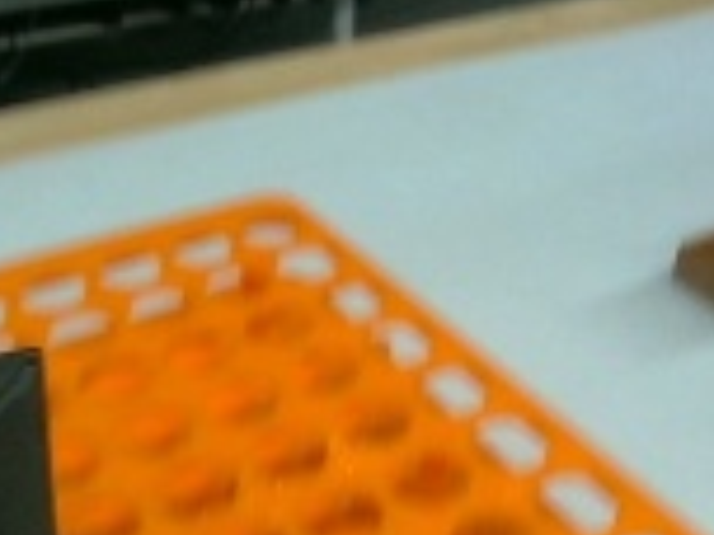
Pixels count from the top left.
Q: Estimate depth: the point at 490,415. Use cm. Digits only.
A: 24.0
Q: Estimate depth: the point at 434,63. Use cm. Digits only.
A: 60.6
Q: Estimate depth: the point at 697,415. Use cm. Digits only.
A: 31.6
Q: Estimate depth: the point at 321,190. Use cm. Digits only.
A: 43.4
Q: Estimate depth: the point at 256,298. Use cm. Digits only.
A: 28.8
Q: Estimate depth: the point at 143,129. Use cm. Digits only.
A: 52.0
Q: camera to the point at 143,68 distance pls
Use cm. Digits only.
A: 217.4
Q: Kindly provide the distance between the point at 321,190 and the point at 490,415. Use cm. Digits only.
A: 21.0
